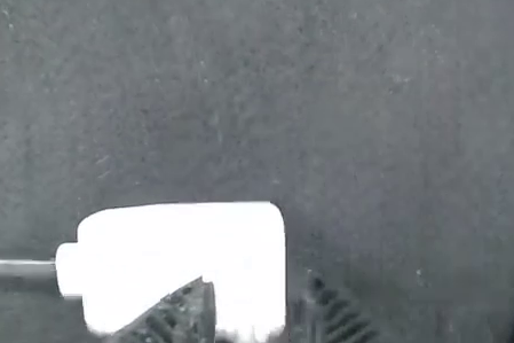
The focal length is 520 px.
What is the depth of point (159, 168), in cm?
14.1
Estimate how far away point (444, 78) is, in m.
0.14
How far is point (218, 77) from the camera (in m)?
0.14
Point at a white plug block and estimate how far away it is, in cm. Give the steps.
Location: (134, 255)
Opposite edges: (57, 271), (285, 271)
Span in the image = 285 - 57 = 228 px
Actual span ≈ 5.9 cm
Distance from the camera = focal length * actual span / span in the image = 520 * 5.9 / 228 = 13.5 cm
